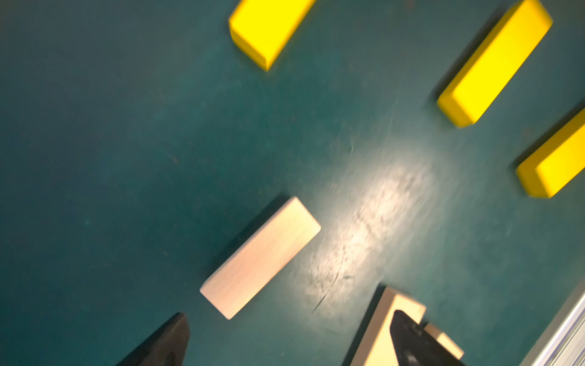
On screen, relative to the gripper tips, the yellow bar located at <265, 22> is higher.
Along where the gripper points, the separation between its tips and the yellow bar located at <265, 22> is 9.3 centimetres.
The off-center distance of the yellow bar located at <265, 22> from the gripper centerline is 1.5 centimetres left.
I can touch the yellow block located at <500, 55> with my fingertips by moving 15.4 centimetres right, 10.3 centimetres up and 11.3 centimetres forward.
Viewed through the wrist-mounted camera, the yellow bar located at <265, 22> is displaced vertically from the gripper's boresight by 11.7 centimetres up.
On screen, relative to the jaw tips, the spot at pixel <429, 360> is lower.
